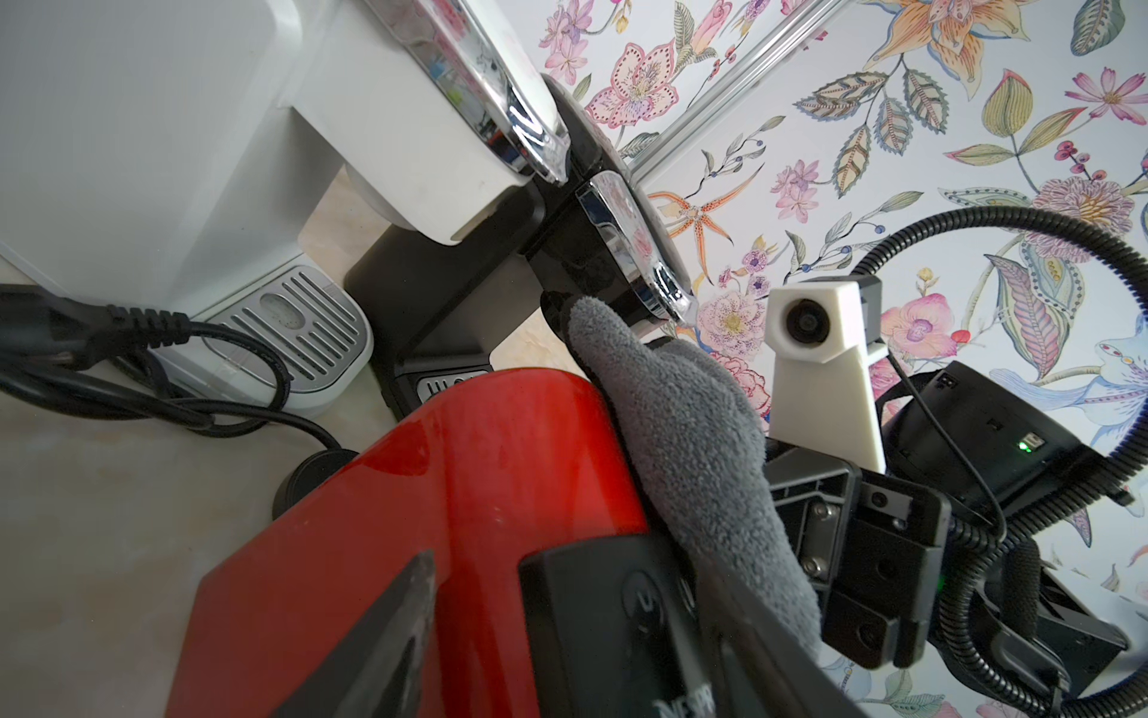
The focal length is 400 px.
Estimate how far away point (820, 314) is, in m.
0.172
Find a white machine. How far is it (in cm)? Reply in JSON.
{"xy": [185, 118], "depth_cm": 15.6}
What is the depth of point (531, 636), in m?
0.083
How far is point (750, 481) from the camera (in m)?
0.106
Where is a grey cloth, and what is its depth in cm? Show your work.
Pixel: (687, 417)
Endpoints: (651, 501), (763, 443)
Size in the image = sqrt((763 - 651)**2 + (501 - 443)**2) = 126 px
Actual size ~ 3.5 cm
Depth = focal length * actual size / size in the image = 400 * 3.5 / 126 = 11.1 cm
